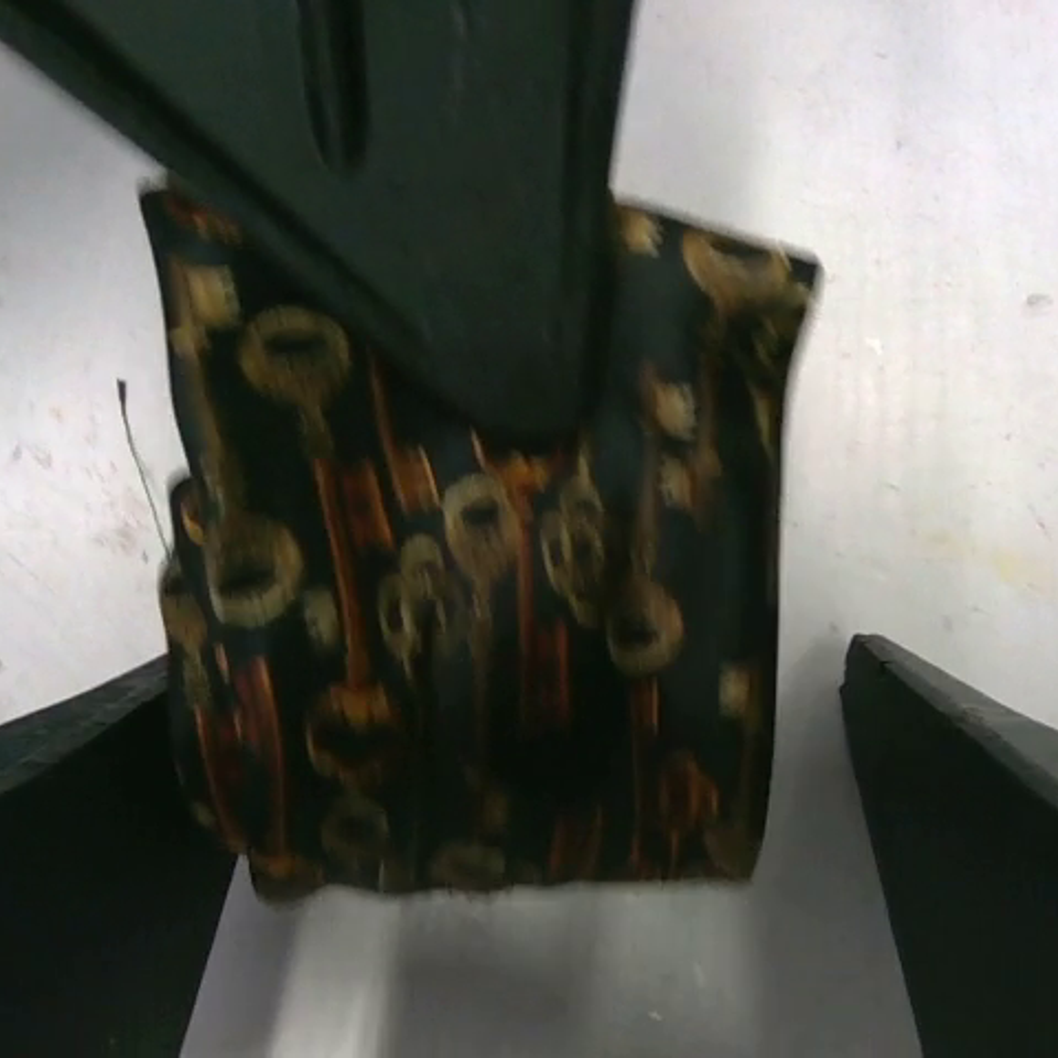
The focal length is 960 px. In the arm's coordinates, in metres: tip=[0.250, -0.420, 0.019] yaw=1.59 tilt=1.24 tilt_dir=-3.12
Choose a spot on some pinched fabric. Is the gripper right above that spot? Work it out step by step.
Pinched fabric: pixel (468, 611)
Spot straight below the gripper: (557, 649)
Offset right in the image ≈ -0.006 m
Offset up in the image ≈ -0.010 m, after correcting for the viewing angle (in raw pixels, the point is above the landing spot)
Image right, in the arm's axes = (cos(yaw), sin(yaw)) = (cos(1.59), sin(1.59)) = (-0.019, 1.000)
Image up, in the arm's axes = (-sin(yaw), cos(yaw)) = (-1.000, -0.019)
Move = offset right × image right + offset up × image up = -0.006 × (-0.019, 1.000) + (-0.010) × (-1.000, -0.019) = (0.010, -0.006) m
Target = tip + move = (0.250, -0.420) + (0.010, -0.006) = (0.260, -0.426) m
Distance to move = √(0.010² + (-0.006)²) = 0.012 m
Lined up (within 0.02 m)? 0.012 < 0.02, so yes
